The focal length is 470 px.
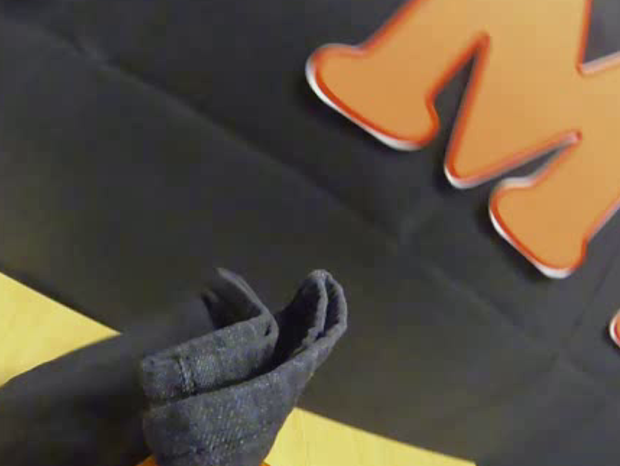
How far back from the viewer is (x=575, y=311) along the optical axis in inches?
21.02

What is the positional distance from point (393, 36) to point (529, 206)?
232 mm

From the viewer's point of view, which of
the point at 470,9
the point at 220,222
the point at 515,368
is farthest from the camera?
the point at 515,368

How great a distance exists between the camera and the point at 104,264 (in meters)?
0.464

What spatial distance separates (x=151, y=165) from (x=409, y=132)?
0.782 ft

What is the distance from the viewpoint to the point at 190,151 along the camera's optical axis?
40.1cm

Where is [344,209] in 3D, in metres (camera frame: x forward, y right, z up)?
(0.440, 0.034, 0.026)

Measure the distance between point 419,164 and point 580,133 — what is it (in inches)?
6.91

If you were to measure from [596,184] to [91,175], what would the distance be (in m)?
0.518

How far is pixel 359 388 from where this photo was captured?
59.3 cm

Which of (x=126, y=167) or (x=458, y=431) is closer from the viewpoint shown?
(x=126, y=167)

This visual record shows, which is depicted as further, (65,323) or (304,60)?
(65,323)

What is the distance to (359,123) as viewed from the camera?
0.391 metres

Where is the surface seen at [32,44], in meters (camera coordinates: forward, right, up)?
(0.335, -0.242, 0.204)

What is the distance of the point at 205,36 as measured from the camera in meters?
0.344

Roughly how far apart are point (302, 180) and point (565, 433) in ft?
2.276

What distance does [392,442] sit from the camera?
67.7 cm

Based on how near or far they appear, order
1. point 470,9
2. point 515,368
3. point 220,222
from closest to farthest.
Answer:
point 470,9 < point 220,222 < point 515,368

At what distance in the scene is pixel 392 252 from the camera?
18.52 inches

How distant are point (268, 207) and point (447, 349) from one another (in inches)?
12.37

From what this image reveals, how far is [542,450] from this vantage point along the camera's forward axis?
684 millimetres

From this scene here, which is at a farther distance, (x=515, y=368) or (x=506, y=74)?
(x=515, y=368)

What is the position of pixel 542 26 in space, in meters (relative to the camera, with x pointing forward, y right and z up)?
(0.336, 0.217, 0.203)
